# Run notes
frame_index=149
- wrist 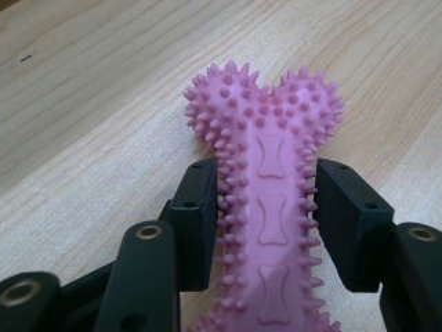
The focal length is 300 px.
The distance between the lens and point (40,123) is 131 millimetres.
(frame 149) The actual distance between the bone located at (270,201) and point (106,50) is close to 110 millimetres.
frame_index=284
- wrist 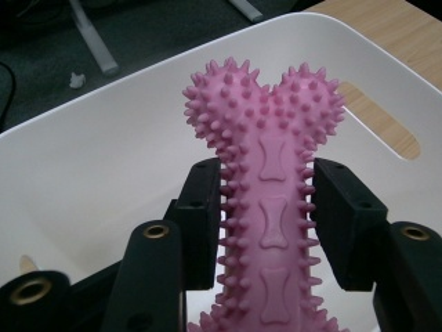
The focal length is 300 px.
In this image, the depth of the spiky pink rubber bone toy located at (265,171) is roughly 91 millimetres.
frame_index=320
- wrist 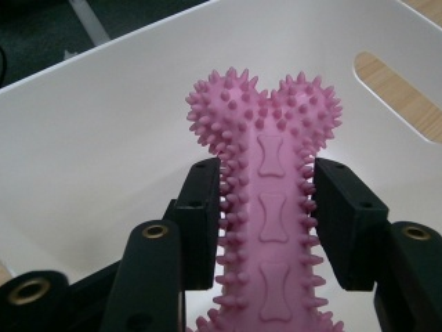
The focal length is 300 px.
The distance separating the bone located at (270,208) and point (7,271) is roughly 149 millimetres.
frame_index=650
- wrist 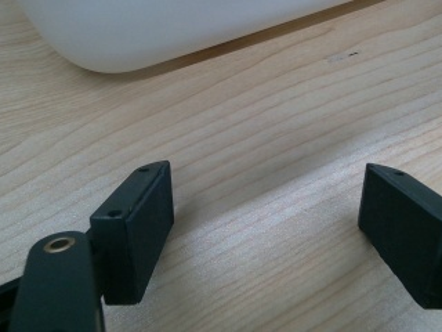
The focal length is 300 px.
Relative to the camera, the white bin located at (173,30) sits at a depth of 126 millimetres.
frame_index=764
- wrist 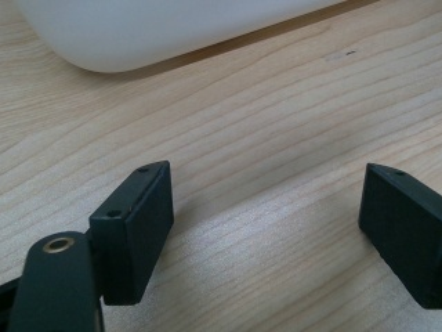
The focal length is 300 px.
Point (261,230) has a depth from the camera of 106 millimetres.
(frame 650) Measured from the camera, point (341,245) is 102 millimetres away.
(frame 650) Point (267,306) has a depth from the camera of 94 millimetres.
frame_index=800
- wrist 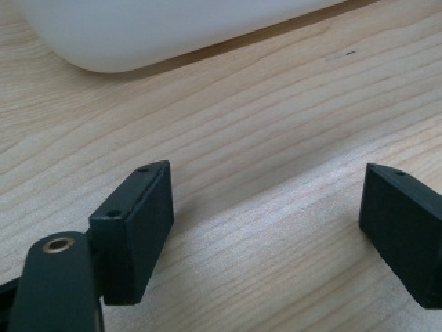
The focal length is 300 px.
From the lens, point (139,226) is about 70 millimetres away.
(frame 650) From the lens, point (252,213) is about 109 millimetres away.
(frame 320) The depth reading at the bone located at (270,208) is 90 millimetres.
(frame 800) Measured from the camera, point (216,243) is 105 millimetres away.
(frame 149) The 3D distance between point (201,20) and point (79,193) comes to 101 millimetres.
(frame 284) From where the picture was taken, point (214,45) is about 203 millimetres away.
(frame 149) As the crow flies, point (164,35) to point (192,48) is 16 millimetres.
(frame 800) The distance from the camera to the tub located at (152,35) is 125 millimetres.
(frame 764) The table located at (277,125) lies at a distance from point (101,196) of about 76 millimetres.
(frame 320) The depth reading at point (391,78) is 333 millimetres.
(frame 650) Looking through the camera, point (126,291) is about 67 millimetres away.
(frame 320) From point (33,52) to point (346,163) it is 1458 millimetres.
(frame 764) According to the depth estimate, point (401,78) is 138 millimetres from the camera.
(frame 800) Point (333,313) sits 92 millimetres from the camera.
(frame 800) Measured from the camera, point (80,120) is 133 millimetres away.
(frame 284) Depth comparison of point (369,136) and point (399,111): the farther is point (369,136).
